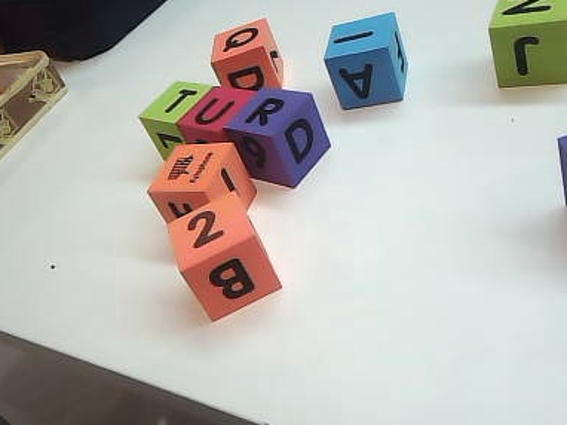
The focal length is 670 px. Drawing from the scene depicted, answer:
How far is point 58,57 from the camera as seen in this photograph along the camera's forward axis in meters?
0.846

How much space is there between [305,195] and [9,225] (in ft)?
0.955

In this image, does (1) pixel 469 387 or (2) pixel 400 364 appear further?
(2) pixel 400 364

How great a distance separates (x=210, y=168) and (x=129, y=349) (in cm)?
13.3

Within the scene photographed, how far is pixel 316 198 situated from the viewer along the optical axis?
48.3 centimetres

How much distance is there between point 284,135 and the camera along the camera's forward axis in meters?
0.478

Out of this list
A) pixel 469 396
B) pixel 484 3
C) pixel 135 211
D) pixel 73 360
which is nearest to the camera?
pixel 469 396

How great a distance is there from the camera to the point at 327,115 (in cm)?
55.3

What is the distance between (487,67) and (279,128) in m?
0.172

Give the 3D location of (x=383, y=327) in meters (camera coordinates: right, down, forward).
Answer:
(0.056, 0.064, 0.383)

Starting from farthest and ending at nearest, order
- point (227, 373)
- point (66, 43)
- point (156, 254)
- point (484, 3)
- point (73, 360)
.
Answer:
point (66, 43), point (484, 3), point (156, 254), point (73, 360), point (227, 373)

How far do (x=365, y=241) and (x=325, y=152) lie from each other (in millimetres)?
106

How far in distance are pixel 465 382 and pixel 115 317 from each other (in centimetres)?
24.2

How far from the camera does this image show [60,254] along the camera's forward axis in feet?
1.784

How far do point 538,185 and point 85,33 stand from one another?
58.5 cm

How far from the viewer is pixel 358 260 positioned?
0.425m

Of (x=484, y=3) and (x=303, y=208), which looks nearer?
(x=303, y=208)

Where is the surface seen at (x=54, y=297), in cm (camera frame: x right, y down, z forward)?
(-17.4, 6.5, 50.5)

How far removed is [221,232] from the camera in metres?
0.410

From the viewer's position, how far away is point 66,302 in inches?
19.50

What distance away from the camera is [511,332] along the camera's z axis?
0.353 metres

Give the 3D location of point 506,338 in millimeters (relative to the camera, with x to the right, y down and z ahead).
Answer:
(113, 64, 352)
